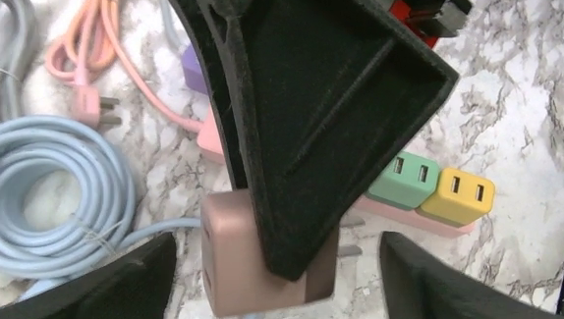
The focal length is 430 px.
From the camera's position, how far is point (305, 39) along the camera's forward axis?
0.116 metres

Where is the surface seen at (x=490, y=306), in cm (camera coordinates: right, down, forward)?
(4.0, 2.8, 7.8)

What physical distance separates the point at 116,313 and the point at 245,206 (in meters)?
0.050

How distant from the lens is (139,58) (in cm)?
39.6

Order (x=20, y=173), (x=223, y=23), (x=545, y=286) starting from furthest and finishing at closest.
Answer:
1. (x=545, y=286)
2. (x=20, y=173)
3. (x=223, y=23)

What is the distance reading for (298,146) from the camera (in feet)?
0.402

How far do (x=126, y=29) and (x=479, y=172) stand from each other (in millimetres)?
348

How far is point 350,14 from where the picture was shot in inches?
4.35

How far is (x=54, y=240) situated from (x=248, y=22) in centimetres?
24.9

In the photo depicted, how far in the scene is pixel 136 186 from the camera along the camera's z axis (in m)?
0.347

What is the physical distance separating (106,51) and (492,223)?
14.55 inches

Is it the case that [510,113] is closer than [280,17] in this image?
No

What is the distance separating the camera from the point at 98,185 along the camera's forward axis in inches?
12.04

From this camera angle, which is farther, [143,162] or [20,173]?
[143,162]

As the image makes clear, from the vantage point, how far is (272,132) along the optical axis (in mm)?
119

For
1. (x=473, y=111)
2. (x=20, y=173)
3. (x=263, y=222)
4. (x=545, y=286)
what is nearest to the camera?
(x=263, y=222)

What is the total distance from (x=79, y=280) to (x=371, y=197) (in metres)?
0.250

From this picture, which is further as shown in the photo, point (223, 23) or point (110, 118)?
point (110, 118)

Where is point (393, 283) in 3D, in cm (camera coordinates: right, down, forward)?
(3.4, 3.8, 12.6)

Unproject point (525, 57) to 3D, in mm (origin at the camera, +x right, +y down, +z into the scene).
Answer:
(250, -105, 432)

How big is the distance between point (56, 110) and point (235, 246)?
0.997ft

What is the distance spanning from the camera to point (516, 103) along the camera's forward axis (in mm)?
409

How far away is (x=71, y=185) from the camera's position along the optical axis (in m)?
0.342
